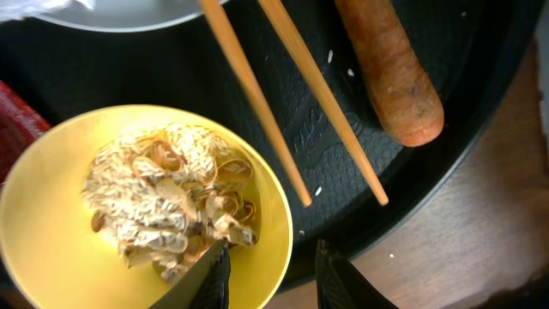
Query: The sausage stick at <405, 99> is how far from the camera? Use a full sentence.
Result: The z-distance from the camera to the sausage stick is 13.5cm.
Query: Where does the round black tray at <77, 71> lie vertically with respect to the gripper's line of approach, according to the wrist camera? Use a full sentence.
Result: Viewed through the wrist-mounted camera, the round black tray is displaced vertically from the gripper's boresight by 4.9cm up.
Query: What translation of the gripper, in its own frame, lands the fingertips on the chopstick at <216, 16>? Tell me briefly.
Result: Go 2.5cm to the left, 7.3cm up and 6.7cm forward.
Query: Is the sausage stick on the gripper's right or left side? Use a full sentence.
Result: To reach the sausage stick, the hand has to go right.
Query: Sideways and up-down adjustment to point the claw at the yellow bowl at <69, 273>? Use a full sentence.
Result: The alignment correction needed for the yellow bowl in the gripper frame is 9.9cm to the left and 3.8cm down.
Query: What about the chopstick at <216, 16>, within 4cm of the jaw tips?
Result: no
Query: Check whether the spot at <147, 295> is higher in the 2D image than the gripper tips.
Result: No.
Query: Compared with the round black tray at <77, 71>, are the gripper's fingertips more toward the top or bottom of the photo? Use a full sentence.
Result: The gripper's fingertips are closer to the bottom edge than the round black tray at <77, 71>.
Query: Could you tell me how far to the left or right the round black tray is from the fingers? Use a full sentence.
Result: Lining my fingers up with the round black tray takes a sideways move of 9.9cm to the left.
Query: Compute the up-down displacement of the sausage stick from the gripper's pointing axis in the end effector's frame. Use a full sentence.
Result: In the gripper's frame, the sausage stick sits relative to its pointing line, up or down, at 3.7cm up.
